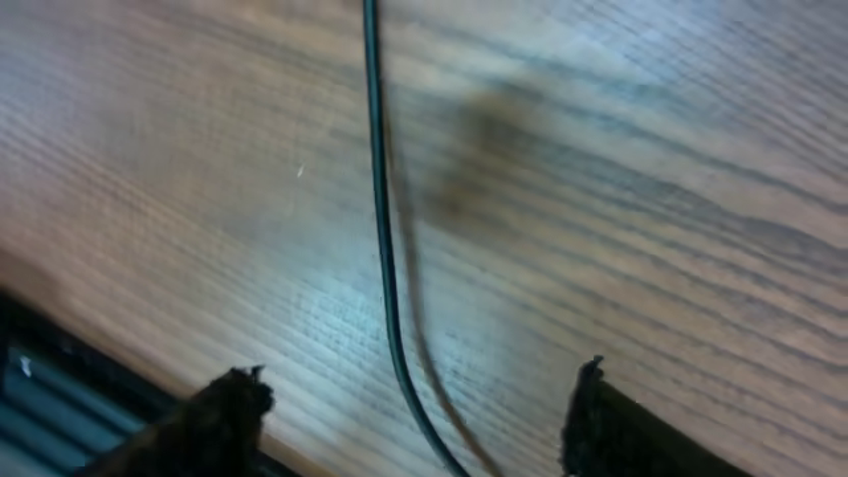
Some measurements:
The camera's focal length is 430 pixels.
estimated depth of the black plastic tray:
18 centimeters
